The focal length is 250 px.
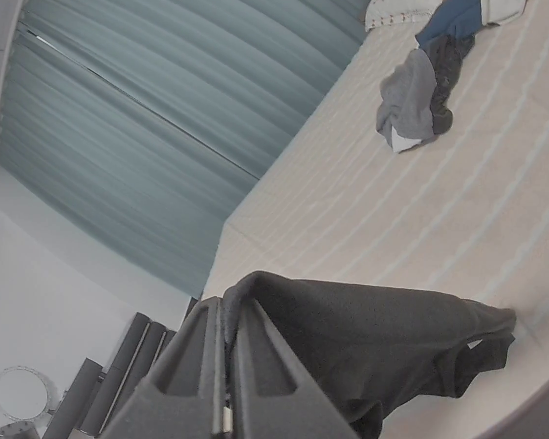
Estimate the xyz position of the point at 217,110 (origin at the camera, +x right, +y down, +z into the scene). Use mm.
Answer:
(-385, -755, 1626)

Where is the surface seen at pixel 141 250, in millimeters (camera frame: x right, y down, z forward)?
(-1342, 362, 2394)

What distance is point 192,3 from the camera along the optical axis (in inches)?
46.91

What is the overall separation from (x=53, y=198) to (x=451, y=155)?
3107 mm

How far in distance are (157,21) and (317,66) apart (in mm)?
1139

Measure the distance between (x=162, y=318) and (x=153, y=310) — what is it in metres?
0.120

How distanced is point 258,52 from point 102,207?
198.5cm

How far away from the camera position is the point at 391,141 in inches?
23.50

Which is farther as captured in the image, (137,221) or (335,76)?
(137,221)

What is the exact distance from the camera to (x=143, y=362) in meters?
1.985

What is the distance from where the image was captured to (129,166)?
1.849 metres

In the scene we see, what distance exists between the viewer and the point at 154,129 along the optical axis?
5.504 ft

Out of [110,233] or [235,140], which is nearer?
[235,140]

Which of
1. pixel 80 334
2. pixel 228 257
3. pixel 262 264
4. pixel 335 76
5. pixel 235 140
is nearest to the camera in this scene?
pixel 262 264

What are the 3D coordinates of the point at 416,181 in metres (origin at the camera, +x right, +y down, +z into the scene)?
(0.297, -0.067, 0.503)

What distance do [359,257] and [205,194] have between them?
165.8 cm

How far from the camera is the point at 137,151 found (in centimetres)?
177.6

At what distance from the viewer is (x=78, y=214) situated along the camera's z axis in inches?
84.38

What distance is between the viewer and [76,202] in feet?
6.772

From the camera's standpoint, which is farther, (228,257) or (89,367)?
(89,367)

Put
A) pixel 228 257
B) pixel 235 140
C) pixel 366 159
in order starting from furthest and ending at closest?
pixel 235 140 → pixel 228 257 → pixel 366 159

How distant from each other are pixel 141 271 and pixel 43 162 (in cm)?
155.4

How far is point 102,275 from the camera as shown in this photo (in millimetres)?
2176
